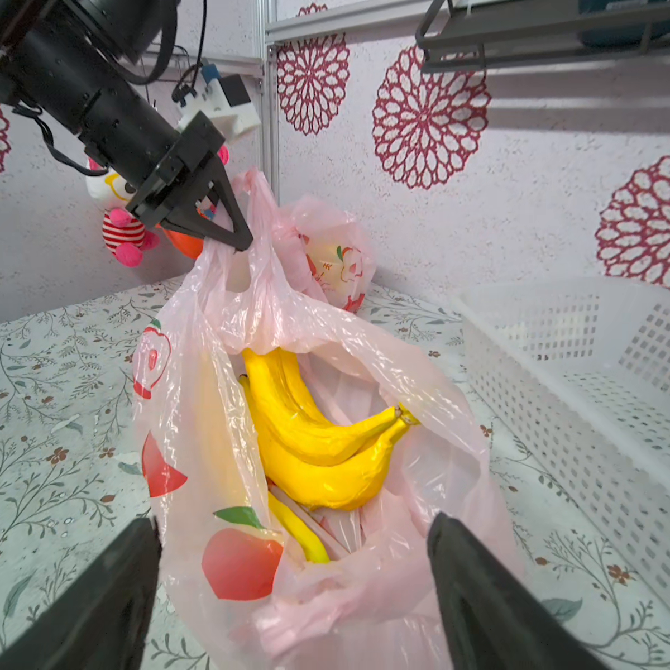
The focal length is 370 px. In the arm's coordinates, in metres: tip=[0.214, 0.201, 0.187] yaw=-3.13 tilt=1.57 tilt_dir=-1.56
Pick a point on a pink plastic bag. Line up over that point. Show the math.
Pink plastic bag: at (205, 405)
Where the gripper would land: below the image
Gap right in the image ~ -0.071 m
Gap up in the image ~ 0.161 m
Image right, in the arm's axes = (cos(yaw), sin(yaw)) = (cos(-3.13), sin(-3.13)) = (-1.000, -0.012)
Image up, in the arm's axes = (-sin(yaw), cos(yaw)) = (0.012, -1.000)
Move = gap right * image right + gap up * image up = -0.071 * (-1.000, -0.012) + 0.161 * (0.012, -1.000) = (0.073, -0.160) m
New position = tip + move = (0.214, 0.201) + (0.073, -0.160) = (0.287, 0.041) m
Distance to move = sqrt(0.073**2 + (-0.160)**2) = 0.176 m
Lined up before moving (within 0.02 m)? 0.176 >= 0.02, so no
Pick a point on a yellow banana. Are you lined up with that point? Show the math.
Yellow banana: at (315, 440)
Where the gripper would land: below the image
Gap right in the image ~ 0.011 m
Gap up in the image ~ 0.158 m
Image right, in the arm's axes = (cos(yaw), sin(yaw)) = (cos(-3.13), sin(-3.13)) = (-1.000, -0.012)
Image up, in the arm's axes = (-sin(yaw), cos(yaw)) = (0.012, -1.000)
Move = gap right * image right + gap up * image up = 0.011 * (-1.000, -0.012) + 0.158 * (0.012, -1.000) = (-0.009, -0.158) m
New position = tip + move = (0.214, 0.201) + (-0.009, -0.158) = (0.205, 0.043) m
Distance to move = sqrt((-0.009)**2 + (-0.158)**2) = 0.158 m
Lined up (within 0.02 m)? 0.158 >= 0.02, so no
